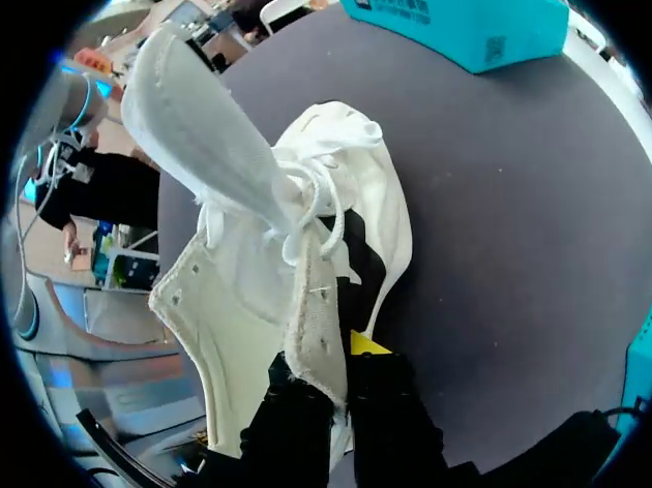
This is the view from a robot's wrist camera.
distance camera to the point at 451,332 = 146 millimeters
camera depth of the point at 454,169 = 166 millimeters
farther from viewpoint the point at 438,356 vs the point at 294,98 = The point at 294,98
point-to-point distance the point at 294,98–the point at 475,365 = 397 millimeters
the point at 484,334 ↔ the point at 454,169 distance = 149 millimeters
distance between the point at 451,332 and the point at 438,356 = 24 millimeters
